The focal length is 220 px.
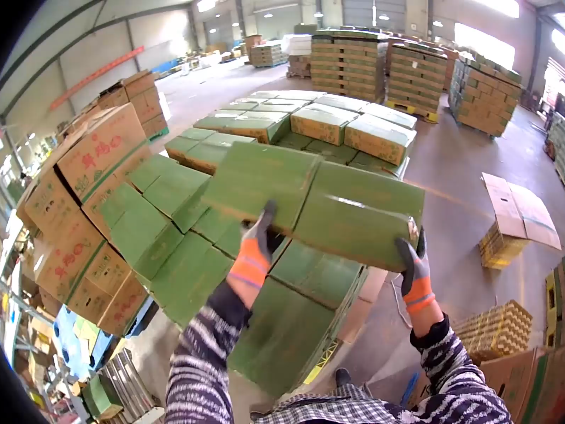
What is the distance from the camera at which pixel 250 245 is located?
0.403m

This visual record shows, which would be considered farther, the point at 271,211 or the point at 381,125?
the point at 381,125

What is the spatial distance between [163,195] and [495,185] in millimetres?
2078

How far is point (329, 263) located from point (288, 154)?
280 mm

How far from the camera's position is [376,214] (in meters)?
0.405

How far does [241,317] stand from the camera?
35.2cm

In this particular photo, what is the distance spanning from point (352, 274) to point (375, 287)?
0.929 m

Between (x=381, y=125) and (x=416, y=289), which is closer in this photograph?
(x=416, y=289)

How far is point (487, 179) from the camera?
111.3 centimetres

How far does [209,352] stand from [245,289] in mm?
137

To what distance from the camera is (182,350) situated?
0.279 m

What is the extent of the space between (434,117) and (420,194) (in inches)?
153.41

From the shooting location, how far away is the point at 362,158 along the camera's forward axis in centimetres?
77.6

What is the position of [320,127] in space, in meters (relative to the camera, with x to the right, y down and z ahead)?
(0.150, -0.348, 0.836)

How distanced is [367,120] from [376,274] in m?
0.938

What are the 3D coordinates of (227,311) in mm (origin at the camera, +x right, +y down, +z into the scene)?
(-99, 173, 343)

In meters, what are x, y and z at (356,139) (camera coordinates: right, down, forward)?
(0.284, -0.284, 0.776)

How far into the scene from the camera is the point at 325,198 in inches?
17.95

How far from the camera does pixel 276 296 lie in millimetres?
481

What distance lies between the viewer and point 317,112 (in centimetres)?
88.3
